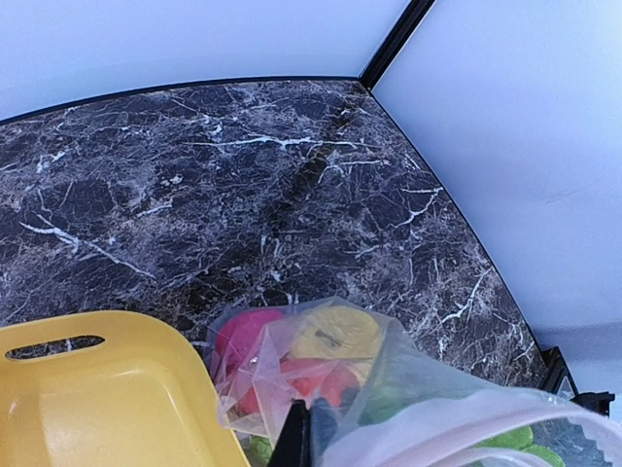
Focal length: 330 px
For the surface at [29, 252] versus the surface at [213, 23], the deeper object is the surface at [213, 23].
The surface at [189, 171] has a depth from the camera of 38.8 cm.
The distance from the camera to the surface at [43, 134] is 32.6 cm.
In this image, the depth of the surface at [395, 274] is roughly 43.6 cm.
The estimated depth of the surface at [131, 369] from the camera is 25.4 cm.
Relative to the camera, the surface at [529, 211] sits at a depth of 52.6 cm.
